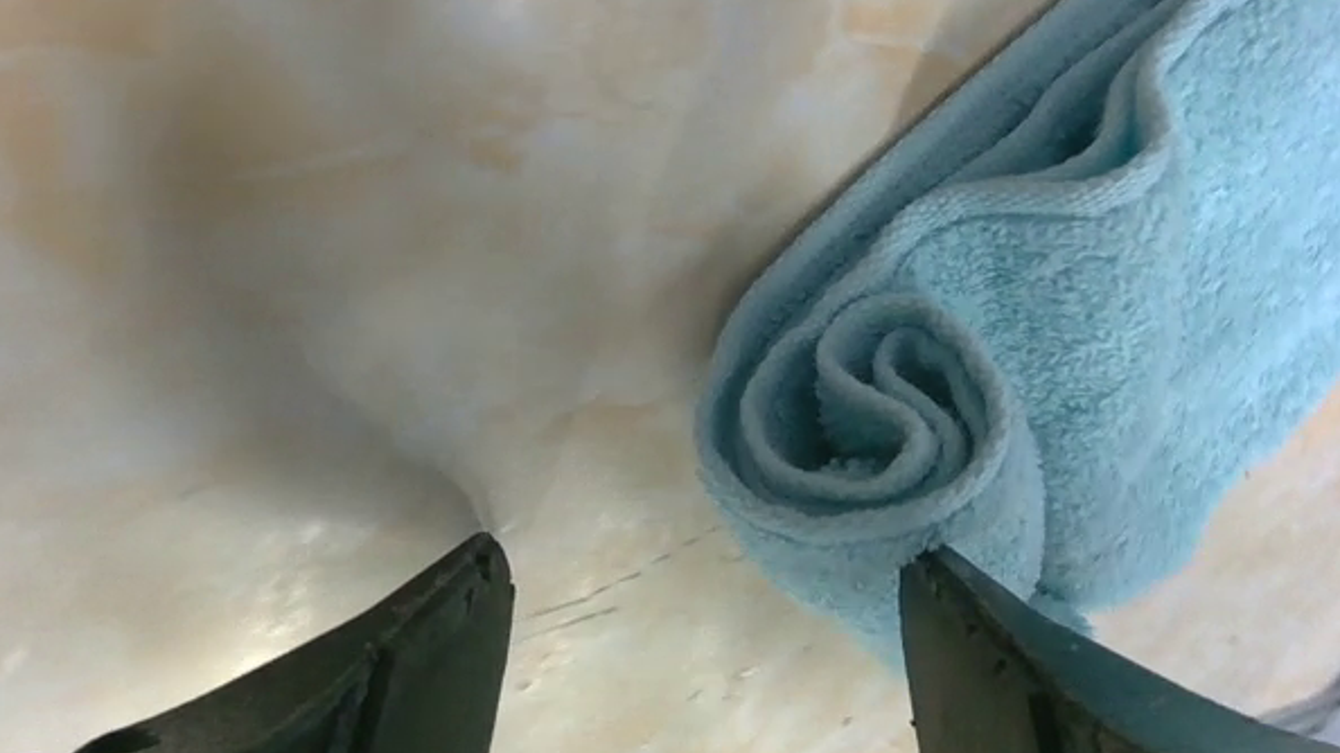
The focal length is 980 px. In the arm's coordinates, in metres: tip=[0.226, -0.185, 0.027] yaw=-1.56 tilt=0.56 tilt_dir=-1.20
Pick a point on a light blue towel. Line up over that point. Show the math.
Light blue towel: pixel (1320, 95)
Where the gripper would land: (638, 483)
Offset right in the image ≈ 0.135 m
Offset up in the image ≈ 0.047 m
Image right, in the arm's axes = (cos(yaw), sin(yaw)) = (cos(-1.56), sin(-1.56)) = (0.011, -1.000)
Image up, in the arm's axes = (-sin(yaw), cos(yaw)) = (1.000, 0.011)
Move = offset right × image right + offset up × image up = 0.135 × (0.011, -1.000) + 0.047 × (1.000, 0.011) = (0.048, -0.134) m
Goal = tip + move = (0.226, -0.185) + (0.048, -0.134) = (0.274, -0.319) m
Length of the move = √(0.048² + (-0.134)²) = 0.142 m
Lined up before moving (within 0.02 m)? 0.142 ≥ 0.02, so no
